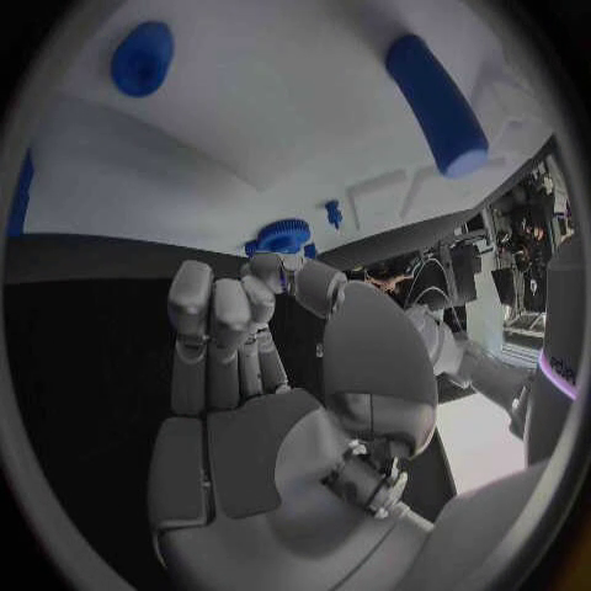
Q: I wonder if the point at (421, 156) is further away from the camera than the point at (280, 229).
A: no
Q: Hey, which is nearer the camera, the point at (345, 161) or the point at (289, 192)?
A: point at (345, 161)
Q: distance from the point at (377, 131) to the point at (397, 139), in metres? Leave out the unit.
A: 0.018
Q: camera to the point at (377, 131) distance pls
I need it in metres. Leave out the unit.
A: 0.069
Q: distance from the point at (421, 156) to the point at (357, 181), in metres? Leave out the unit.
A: 0.056
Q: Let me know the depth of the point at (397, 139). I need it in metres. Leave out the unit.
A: 0.073
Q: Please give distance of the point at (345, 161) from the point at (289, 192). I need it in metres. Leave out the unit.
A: 0.047
